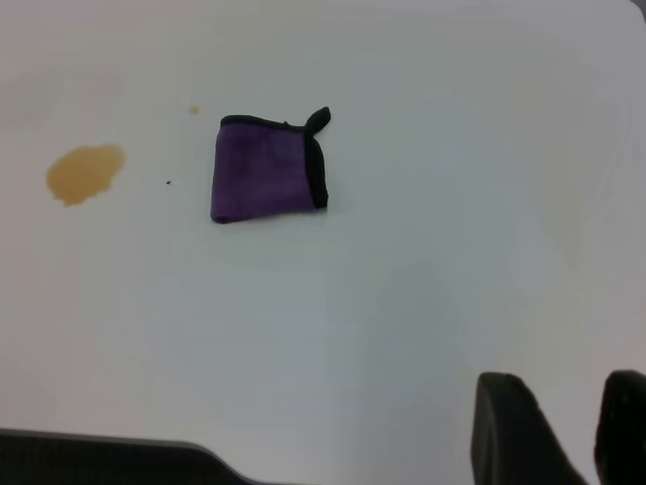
Sweeping across the picture rightward, which of the stain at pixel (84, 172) or the purple rag gets touched first?
Answer: The stain
Suppose the stain gets towed away from the purple rag. Which side of the stain is at the back, right or left?
Answer: Right
